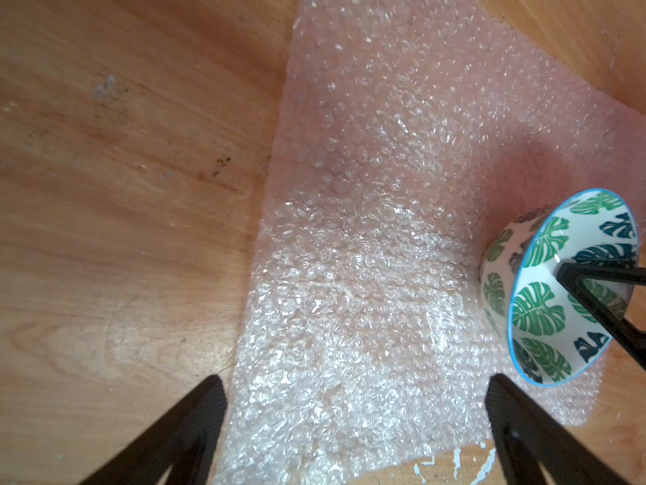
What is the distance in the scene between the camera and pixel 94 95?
0.387ft

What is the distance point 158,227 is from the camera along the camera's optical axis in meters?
0.132

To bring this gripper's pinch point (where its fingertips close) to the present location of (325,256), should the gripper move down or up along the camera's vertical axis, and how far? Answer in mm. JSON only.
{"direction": "up", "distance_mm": 41}

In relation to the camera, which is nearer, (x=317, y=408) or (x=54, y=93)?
(x=54, y=93)

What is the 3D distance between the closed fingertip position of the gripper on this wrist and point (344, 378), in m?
0.084

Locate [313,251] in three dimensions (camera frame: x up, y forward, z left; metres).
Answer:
(-0.004, 0.156, 0.004)

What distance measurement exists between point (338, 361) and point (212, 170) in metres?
0.125

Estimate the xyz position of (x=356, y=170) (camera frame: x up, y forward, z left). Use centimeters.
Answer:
(4.0, 15.7, -2.0)

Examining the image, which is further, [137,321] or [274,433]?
[274,433]

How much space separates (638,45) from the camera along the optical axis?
0.235 metres

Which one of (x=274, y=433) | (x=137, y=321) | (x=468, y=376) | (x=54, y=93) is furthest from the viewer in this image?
(x=468, y=376)

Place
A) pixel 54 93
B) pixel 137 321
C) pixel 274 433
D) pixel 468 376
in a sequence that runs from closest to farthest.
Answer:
pixel 54 93 → pixel 137 321 → pixel 274 433 → pixel 468 376

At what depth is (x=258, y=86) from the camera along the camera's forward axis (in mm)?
136

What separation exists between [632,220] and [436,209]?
0.136m

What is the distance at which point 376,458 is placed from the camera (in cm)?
18.8

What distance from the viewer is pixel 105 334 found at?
132mm

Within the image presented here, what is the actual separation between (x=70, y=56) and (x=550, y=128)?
0.304m

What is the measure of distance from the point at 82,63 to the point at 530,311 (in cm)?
30.2

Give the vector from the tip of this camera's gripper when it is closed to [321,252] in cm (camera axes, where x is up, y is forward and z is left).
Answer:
(4.3, 6.2, 1.1)

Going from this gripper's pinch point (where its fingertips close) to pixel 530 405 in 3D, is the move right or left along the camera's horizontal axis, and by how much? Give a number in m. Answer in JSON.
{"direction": "right", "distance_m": 0.048}

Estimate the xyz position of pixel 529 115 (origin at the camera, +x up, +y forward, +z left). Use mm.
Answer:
(94, 197, -164)

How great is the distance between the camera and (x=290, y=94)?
0.140 metres

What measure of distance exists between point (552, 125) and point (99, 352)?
0.333 m

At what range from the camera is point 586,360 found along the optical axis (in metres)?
0.182

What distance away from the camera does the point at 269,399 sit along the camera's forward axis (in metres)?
0.160

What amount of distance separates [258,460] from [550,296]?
0.776ft
